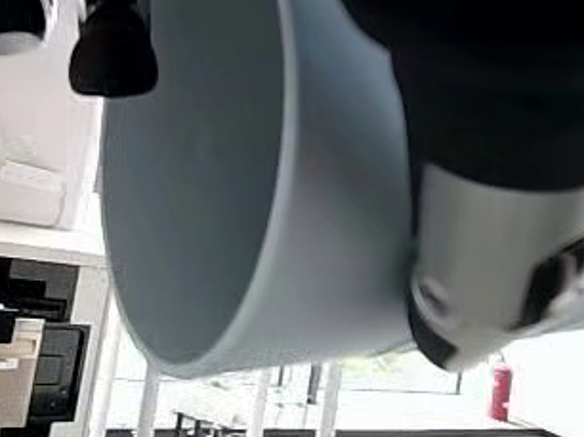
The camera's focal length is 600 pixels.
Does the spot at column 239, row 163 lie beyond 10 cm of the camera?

yes

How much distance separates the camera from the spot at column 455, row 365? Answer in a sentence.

The spot at column 455, row 365 is at a depth of 11.1 cm.

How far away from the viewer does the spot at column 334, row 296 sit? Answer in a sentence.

Relative to the camera, the spot at column 334, row 296 sits at a depth of 9.7 cm.

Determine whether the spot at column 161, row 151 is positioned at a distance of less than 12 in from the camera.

yes

